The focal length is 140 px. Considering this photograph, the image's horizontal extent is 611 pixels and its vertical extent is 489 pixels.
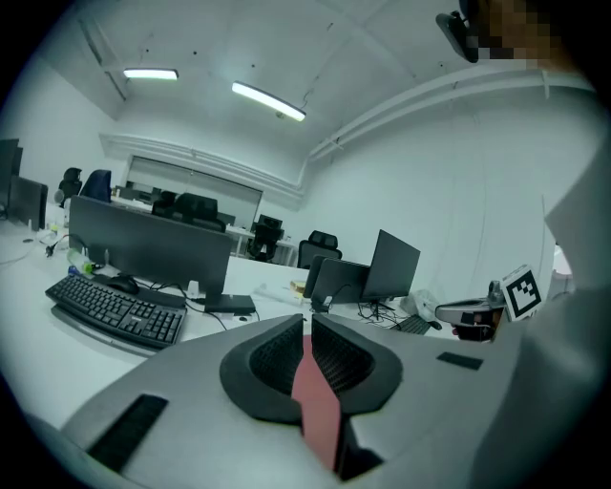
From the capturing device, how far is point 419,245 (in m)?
1.142

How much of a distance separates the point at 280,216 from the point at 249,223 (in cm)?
79.0

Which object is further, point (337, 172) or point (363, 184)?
point (337, 172)

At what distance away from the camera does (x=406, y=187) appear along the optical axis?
1.353 metres

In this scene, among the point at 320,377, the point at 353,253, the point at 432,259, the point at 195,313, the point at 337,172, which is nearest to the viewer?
the point at 320,377

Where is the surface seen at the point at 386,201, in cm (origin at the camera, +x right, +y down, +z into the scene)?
(96.7, -51.8, 157.3)

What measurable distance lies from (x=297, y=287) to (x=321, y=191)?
8.587 feet

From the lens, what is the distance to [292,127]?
2661 mm

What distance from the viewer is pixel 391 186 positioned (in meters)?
1.528

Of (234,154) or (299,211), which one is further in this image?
(299,211)

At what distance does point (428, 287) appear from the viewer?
987 millimetres

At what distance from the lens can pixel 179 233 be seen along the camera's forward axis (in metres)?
0.397

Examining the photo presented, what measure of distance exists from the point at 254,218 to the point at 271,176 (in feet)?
3.814

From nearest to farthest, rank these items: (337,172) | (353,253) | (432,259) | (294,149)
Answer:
(432,259) < (353,253) < (337,172) < (294,149)

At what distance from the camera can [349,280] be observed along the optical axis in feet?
2.481

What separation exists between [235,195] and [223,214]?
59.3cm

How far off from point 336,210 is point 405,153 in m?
1.344

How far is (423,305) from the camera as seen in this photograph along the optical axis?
2.668ft

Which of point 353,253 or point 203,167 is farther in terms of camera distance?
point 203,167

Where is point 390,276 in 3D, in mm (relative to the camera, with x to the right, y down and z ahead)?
(502, 194, 770)

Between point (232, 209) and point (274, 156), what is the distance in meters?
1.618

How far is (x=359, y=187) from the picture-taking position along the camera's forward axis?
6.639ft

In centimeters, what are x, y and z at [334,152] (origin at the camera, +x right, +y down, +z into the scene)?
(64.2, -207.2, 290.4)
